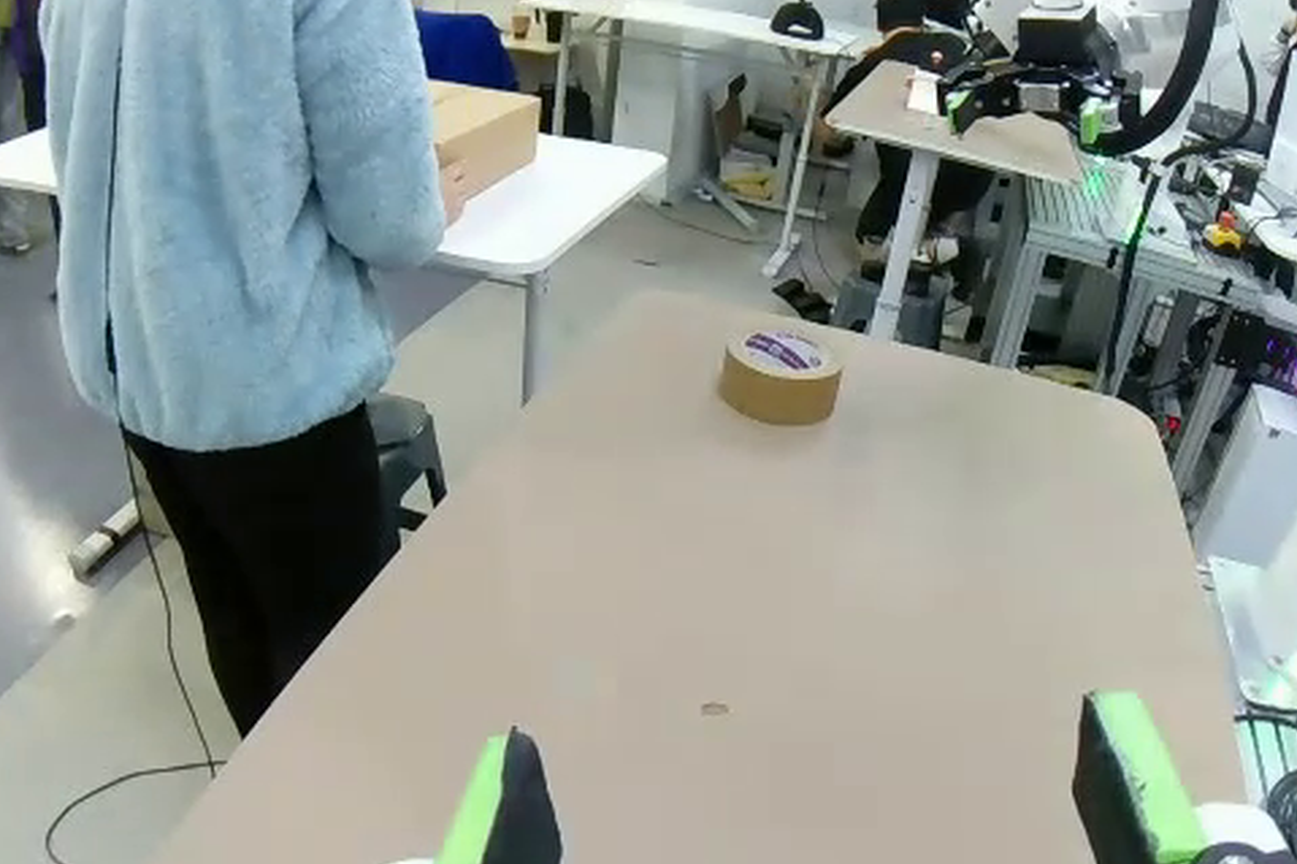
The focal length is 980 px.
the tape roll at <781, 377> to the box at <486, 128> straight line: 66.2 cm
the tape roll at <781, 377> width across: 10.7 cm
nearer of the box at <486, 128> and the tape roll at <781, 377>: the tape roll
